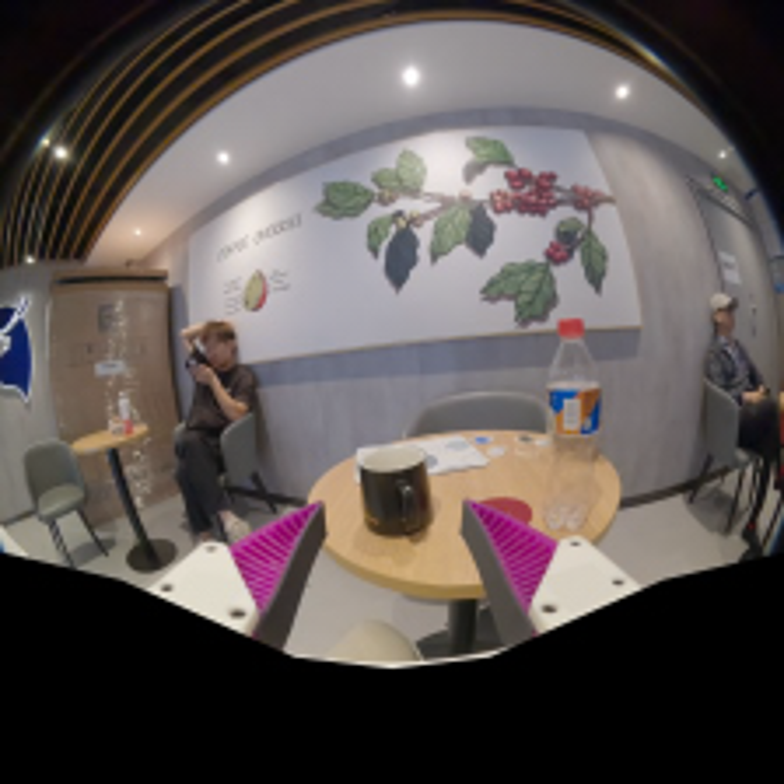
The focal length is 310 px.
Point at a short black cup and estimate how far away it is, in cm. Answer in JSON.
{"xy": [393, 491], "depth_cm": 36.0}
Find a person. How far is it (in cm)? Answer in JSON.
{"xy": [215, 414], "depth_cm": 176.6}
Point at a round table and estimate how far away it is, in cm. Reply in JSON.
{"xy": [421, 561], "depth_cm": 31.3}
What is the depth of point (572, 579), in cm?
6.8
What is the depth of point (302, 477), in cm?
201.9
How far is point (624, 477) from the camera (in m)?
1.345
